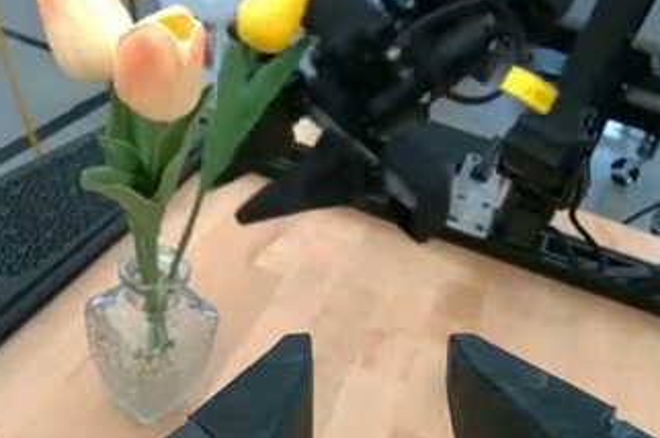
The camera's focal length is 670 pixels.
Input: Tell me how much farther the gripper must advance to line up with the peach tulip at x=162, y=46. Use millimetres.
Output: I'd say 140 millimetres.
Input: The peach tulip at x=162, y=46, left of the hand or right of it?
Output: Pretty sure it's left.
